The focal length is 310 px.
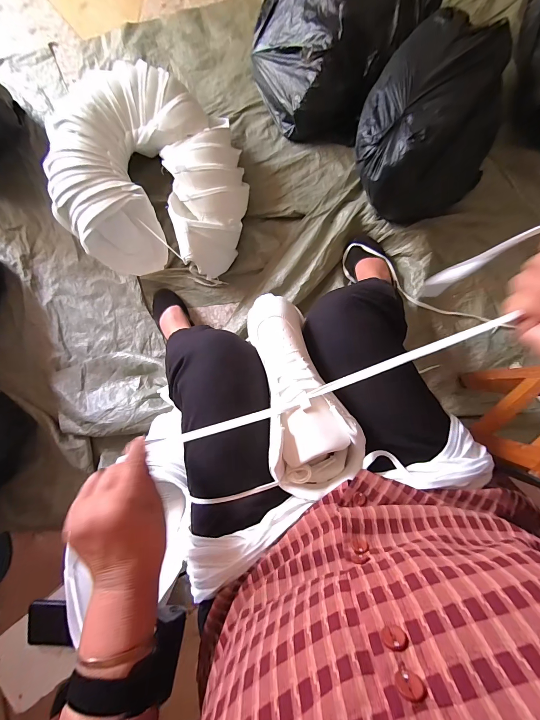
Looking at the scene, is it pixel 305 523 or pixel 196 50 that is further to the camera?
pixel 196 50

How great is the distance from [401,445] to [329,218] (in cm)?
68.1

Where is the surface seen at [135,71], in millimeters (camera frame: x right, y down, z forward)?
(-320, -684, 732)

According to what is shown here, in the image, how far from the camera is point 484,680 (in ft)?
0.47

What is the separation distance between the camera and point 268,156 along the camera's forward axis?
871mm

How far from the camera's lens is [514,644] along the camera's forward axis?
152 millimetres

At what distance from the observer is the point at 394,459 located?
339 millimetres

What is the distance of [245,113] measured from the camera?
88.3cm

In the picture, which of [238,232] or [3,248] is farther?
[3,248]

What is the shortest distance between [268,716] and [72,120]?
3.436ft

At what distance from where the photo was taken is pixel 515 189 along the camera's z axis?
0.86 meters

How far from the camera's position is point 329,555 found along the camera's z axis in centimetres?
28.3

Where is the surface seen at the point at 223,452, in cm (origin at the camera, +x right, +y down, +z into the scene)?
(-5.2, 10.3, 34.4)

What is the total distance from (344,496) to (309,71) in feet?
3.08

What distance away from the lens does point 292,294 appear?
0.80m

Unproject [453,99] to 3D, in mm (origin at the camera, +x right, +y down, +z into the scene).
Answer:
(359, -509, 603)

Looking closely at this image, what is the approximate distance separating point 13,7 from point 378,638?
5.778 ft

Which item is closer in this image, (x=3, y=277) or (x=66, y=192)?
(x=66, y=192)

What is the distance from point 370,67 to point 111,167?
658 mm

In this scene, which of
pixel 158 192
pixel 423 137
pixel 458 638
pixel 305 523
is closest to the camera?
pixel 458 638

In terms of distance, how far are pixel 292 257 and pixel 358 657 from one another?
0.79m

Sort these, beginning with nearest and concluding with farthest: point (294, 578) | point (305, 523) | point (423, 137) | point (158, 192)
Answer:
point (294, 578) < point (305, 523) < point (423, 137) < point (158, 192)

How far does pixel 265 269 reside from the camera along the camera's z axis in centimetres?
83.7
